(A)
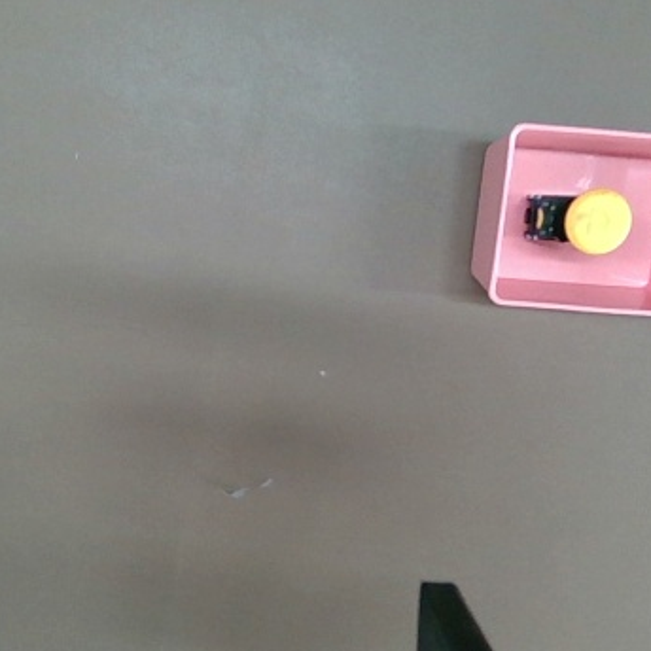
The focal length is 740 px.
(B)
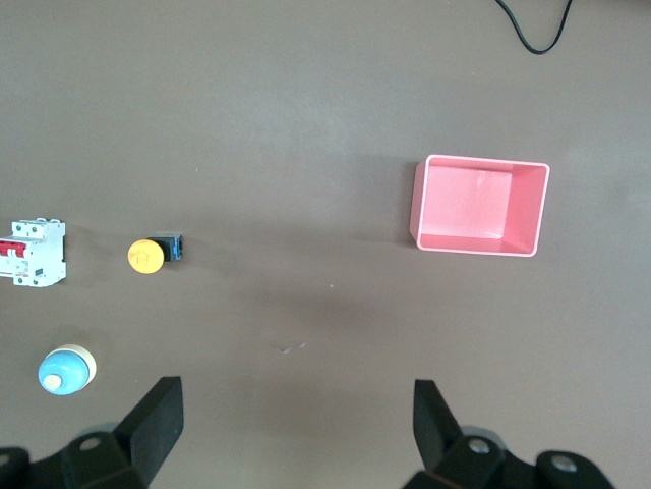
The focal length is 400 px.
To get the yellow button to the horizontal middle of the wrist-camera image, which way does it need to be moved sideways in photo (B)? right
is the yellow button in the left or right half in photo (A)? right
